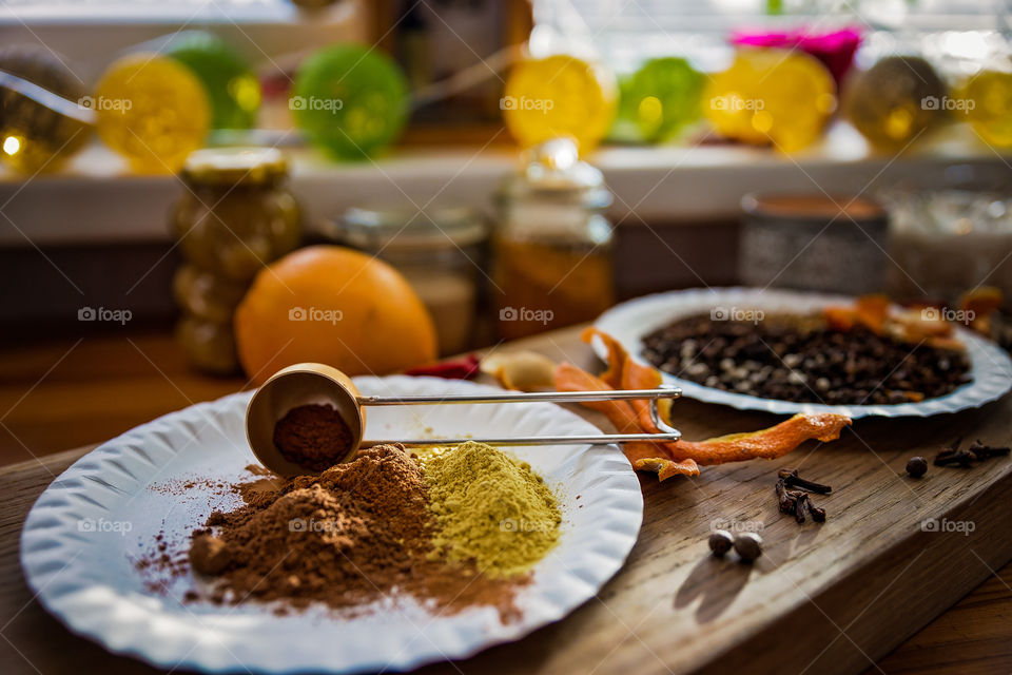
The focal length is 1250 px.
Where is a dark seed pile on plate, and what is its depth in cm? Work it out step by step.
Location: (804, 362)
Opposite edges: (643, 346), (969, 378)
Size in pixels = sqrt((969 - 643)**2 + (378 - 346)**2) = 328 px
Real size ~ 13.0 cm
Distance from the camera = focal length * real size / size in pixels = 1250 * 13.0 / 328 = 49.5 cm
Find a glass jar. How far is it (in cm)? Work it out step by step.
Location: (227, 243)
Opposite edges: (197, 367), (250, 148)
Size in pixels = sqrt((250 - 197)**2 + (367 - 148)**2) = 225 px
Real size ~ 10.5 cm
Distance from the camera = focal length * real size / size in pixels = 1250 * 10.5 / 225 = 58.3 cm
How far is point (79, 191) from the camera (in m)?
0.640
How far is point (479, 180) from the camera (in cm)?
69.6
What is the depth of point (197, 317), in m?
0.597
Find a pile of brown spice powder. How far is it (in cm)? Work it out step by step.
Location: (341, 543)
Opposite edges: (195, 534), (527, 578)
Size in pixels = sqrt((527 - 195)**2 + (578 - 534)**2) = 335 px
Real size ~ 9.8 cm
Distance from the camera = focal length * real size / size in pixels = 1250 * 9.8 / 335 = 36.6 cm
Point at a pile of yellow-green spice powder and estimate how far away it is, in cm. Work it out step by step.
Location: (490, 509)
Opposite edges: (429, 456), (543, 557)
Size in pixels = sqrt((543 - 429)**2 + (557 - 456)**2) = 152 px
Real size ~ 4.6 cm
Distance from the camera = focal length * real size / size in pixels = 1250 * 4.6 / 152 = 37.8 cm
